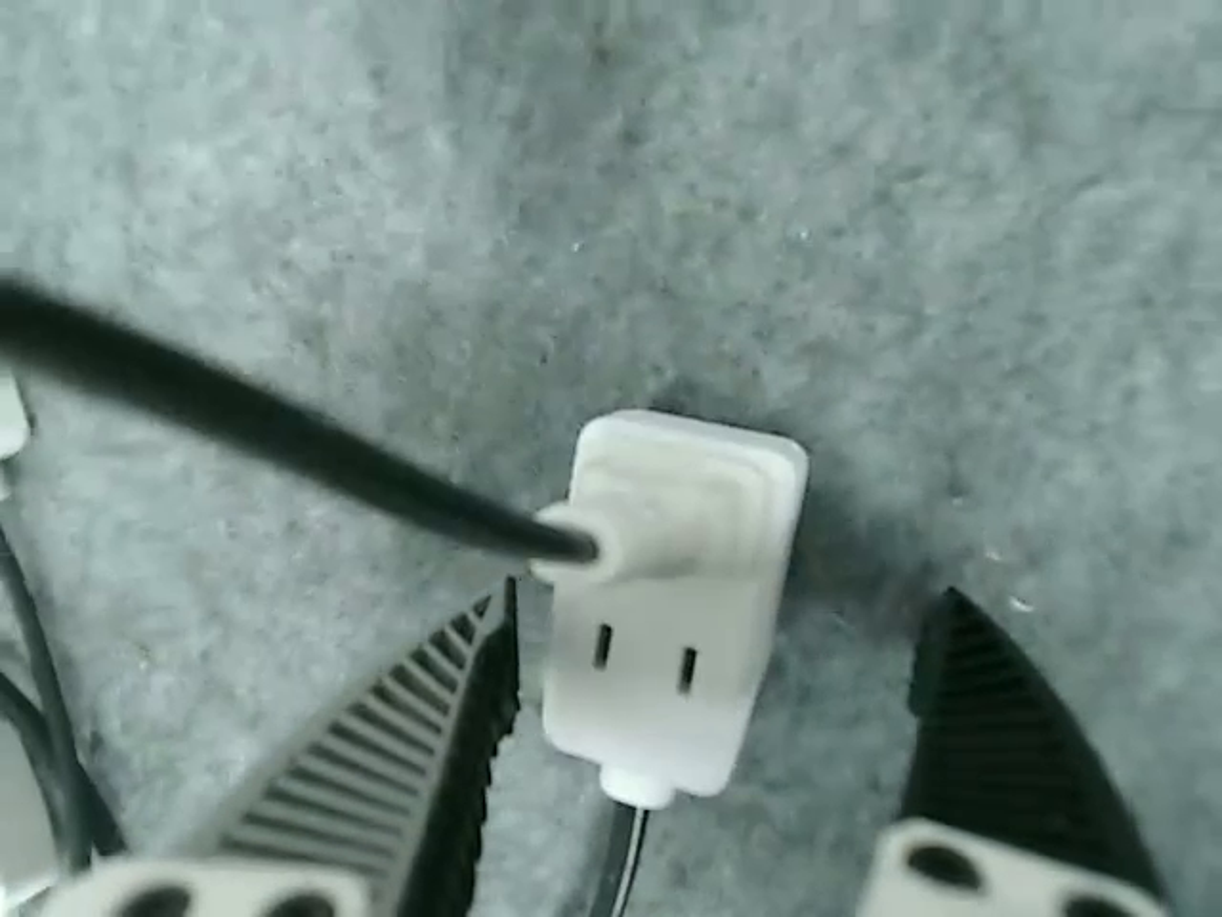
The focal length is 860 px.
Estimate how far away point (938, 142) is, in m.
0.108
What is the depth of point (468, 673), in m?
0.099
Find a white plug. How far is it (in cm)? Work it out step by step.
Location: (690, 505)
Endpoints: (610, 795), (689, 421)
Size in pixels = √((689 − 610)² + (795 − 421)²) = 382 px
Physical size ≈ 5.1 cm
Distance = focal length × physical size / size in pixels = 860 × 5.1 / 382 = 11.5 cm
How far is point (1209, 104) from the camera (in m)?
0.100
